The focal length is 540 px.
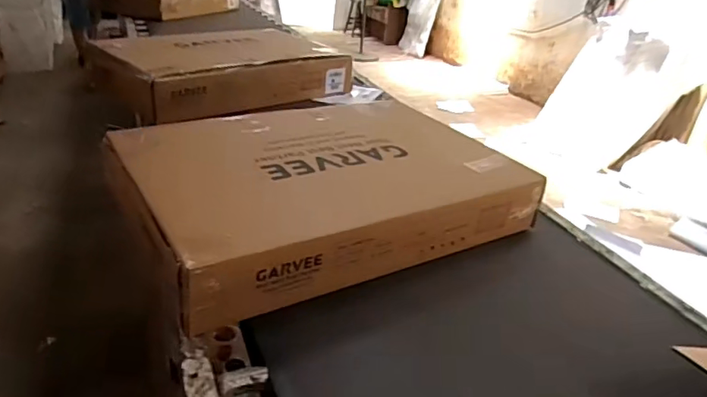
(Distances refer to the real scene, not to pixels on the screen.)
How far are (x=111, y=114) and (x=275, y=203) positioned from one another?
1544 millimetres

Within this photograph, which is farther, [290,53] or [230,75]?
[290,53]

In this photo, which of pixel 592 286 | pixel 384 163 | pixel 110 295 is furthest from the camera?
pixel 110 295

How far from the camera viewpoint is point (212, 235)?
3.561ft

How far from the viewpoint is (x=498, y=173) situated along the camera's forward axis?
1273mm

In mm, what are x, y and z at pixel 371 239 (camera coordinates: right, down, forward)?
(35, 80, 1050)

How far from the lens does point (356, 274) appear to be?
107.5 cm

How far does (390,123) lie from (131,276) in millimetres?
1198

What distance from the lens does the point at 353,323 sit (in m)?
1.123

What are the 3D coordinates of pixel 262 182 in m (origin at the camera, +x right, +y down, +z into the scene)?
(-0.189, -0.032, 1.126)

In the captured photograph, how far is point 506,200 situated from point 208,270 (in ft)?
2.258

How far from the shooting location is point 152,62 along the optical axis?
191.5 centimetres

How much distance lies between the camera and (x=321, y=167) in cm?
118.2

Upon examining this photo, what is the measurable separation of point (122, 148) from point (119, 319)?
42.61 inches

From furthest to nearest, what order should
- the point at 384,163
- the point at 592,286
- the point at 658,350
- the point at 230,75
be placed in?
the point at 230,75 > the point at 384,163 > the point at 592,286 > the point at 658,350

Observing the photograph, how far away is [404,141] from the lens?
56.78 inches

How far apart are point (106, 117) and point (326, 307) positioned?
171.5cm

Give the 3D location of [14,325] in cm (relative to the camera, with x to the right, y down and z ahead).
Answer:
(-122.6, 45.9, 195.2)

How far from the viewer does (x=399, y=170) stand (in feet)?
4.081

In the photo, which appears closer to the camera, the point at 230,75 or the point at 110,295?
the point at 230,75

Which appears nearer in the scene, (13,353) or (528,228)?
(528,228)

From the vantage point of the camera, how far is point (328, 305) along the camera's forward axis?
1087 mm

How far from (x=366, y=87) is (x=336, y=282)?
4.850 feet
